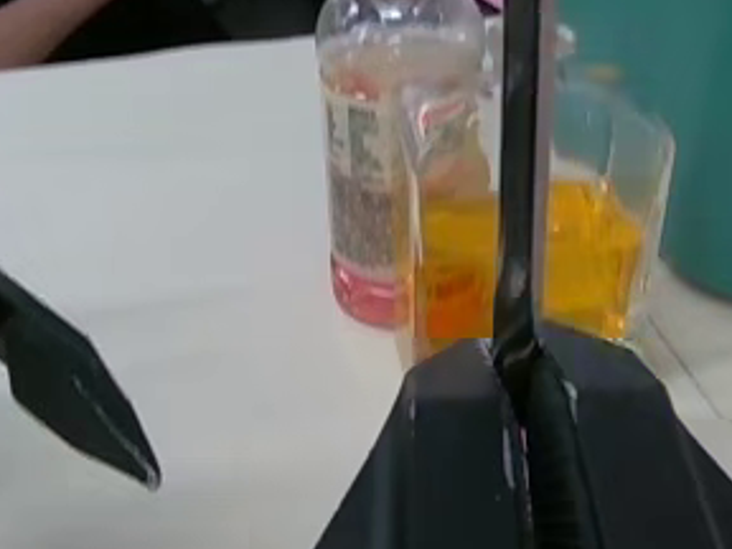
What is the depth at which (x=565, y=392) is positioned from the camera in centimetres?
7.6

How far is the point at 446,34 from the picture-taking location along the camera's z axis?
371 mm

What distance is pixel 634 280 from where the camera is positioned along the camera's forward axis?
36.9cm

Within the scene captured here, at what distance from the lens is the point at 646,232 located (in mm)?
357

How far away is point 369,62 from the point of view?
373 millimetres

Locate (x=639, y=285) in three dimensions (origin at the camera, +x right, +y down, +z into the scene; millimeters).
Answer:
(103, 4, 372)

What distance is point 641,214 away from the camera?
1.156ft

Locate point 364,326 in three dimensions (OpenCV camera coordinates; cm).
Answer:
(0.0, 2.2, 43.4)

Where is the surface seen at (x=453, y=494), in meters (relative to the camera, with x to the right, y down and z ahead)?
(0.006, 0.015, 0.067)

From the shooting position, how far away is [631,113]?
0.338 metres

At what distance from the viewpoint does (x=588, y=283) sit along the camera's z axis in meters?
0.366

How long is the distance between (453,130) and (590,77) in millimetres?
51

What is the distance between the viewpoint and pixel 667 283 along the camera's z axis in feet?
1.489
